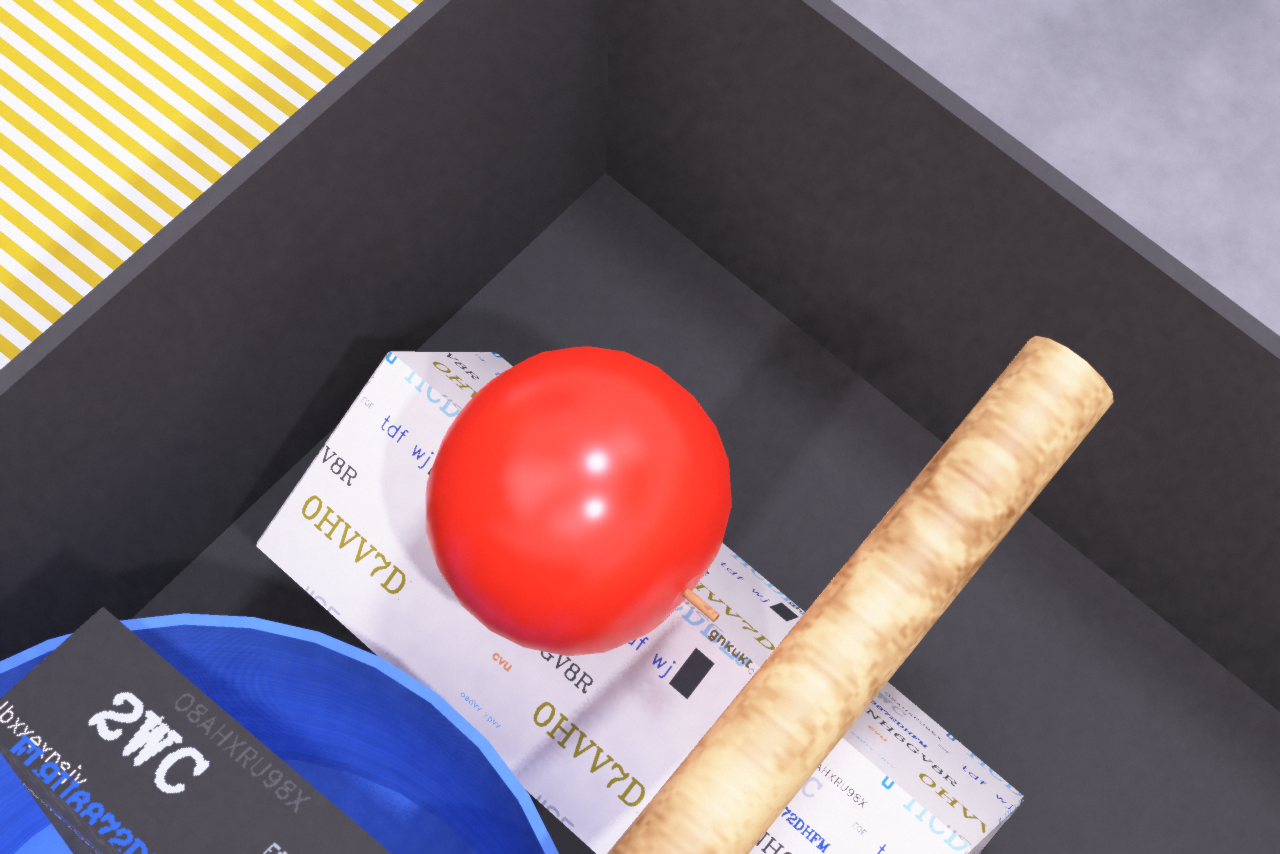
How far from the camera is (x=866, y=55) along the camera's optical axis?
0.601 m

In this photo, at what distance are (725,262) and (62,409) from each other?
0.253m

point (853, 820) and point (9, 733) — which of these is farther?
point (853, 820)

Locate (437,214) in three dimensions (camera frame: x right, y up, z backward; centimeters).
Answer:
(-6.1, 6.4, -68.7)

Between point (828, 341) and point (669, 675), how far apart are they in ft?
0.564

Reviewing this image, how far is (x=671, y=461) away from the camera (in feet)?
1.800

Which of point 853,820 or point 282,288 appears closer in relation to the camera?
point 853,820

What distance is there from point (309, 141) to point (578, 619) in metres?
0.145

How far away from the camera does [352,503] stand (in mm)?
641

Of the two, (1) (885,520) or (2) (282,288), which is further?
(2) (282,288)

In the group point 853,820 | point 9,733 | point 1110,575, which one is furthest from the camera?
point 1110,575

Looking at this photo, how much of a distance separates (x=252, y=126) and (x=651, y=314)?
0.153 meters

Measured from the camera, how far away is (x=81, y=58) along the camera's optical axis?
791 mm

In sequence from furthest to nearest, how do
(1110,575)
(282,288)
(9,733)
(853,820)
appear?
(1110,575), (282,288), (853,820), (9,733)

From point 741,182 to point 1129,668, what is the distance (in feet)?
0.628

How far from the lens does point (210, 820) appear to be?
489 millimetres

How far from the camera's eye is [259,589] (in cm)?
71.0

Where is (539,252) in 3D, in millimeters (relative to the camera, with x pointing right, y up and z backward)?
(-33, 58, -761)

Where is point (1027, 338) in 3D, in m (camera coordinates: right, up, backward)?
(0.109, 0.025, -0.648)

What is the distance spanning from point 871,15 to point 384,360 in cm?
133.9

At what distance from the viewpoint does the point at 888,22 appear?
1.907 metres

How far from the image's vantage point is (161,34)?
2.611ft

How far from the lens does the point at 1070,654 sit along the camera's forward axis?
0.708 m
